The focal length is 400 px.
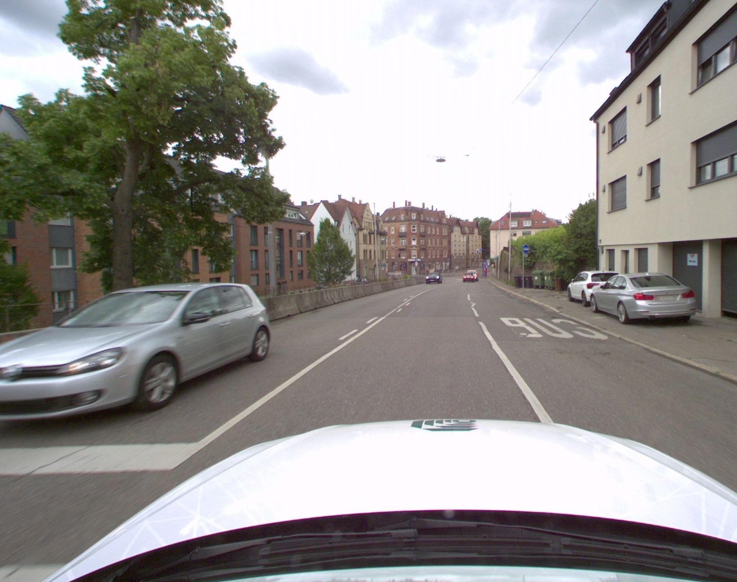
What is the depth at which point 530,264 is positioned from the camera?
31715mm

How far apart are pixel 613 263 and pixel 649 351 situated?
12866 millimetres

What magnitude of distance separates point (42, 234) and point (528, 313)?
29.2m

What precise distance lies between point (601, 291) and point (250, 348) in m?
10.9

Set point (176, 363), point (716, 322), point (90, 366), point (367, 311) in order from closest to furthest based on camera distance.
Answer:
point (90, 366) → point (176, 363) → point (716, 322) → point (367, 311)

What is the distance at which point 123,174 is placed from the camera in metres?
13.4

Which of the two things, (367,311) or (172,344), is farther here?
(367,311)

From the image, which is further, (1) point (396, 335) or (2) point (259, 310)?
(1) point (396, 335)

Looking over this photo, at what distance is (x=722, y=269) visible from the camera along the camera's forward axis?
32.4ft

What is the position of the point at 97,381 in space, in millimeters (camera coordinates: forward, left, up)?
(5207, 2988, -990)

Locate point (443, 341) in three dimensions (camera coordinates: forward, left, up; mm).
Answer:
(8359, -1644, -1064)

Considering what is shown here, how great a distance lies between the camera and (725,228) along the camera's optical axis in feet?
29.2

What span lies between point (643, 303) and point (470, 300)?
35.6 ft

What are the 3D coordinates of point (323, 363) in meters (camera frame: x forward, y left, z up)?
(6.81, 0.67, -1.16)

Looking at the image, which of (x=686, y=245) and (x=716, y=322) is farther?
(x=686, y=245)

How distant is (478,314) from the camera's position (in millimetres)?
13497

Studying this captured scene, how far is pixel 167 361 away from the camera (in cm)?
537

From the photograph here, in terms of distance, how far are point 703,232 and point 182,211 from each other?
17879 mm

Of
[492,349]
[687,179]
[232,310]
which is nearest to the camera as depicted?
[232,310]

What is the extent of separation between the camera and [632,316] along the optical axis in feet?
33.1

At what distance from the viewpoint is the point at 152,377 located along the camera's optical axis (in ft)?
17.3

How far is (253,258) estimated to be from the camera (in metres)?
48.3

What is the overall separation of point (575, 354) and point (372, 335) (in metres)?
4.64
